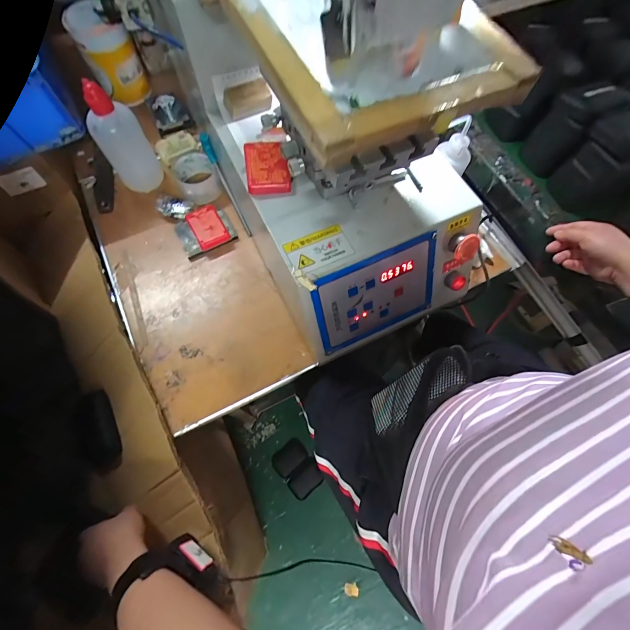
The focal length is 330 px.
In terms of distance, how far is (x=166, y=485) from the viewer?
1.517 ft

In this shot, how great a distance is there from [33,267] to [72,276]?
127 millimetres

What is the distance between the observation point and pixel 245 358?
53.3 cm

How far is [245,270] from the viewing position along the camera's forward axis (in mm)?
588

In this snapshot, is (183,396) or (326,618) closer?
(183,396)

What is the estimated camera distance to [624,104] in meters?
0.518

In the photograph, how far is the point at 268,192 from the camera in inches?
16.86

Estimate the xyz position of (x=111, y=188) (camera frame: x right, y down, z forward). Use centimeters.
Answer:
(-40.2, -25.0, 64.3)

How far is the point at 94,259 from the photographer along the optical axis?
0.572m

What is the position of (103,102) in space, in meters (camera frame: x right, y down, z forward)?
(-0.327, -0.330, 0.504)

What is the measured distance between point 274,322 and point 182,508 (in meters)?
0.298

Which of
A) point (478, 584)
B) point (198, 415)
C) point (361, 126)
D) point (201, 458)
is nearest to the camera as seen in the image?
point (478, 584)

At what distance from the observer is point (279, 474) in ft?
3.573

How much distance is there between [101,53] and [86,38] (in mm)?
28

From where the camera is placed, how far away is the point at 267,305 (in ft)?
1.844

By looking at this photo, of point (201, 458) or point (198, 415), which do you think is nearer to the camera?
point (198, 415)

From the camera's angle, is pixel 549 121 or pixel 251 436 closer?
pixel 549 121

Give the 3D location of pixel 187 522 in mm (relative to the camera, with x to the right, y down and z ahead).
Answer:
(-176, 286, 450)

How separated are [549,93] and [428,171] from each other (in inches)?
10.13

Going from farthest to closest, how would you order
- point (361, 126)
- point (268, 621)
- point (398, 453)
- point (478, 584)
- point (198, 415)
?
point (268, 621) > point (198, 415) > point (398, 453) > point (361, 126) > point (478, 584)

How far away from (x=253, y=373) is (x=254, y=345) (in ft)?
0.150

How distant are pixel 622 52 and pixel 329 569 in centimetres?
141.8

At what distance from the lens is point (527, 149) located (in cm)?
57.4
